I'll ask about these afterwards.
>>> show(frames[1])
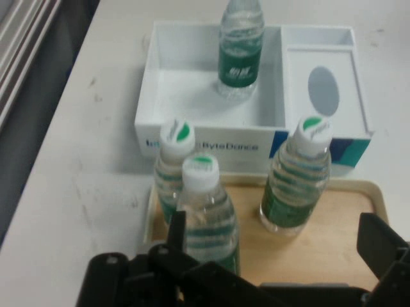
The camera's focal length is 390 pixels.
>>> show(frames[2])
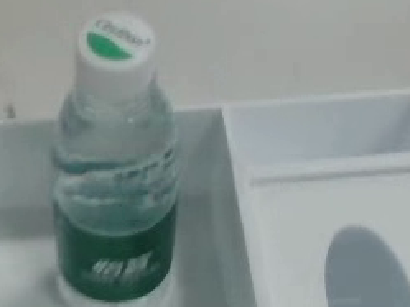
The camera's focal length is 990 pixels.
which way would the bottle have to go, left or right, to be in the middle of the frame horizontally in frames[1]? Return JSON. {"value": "left"}
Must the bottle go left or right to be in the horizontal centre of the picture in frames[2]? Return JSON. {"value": "right"}
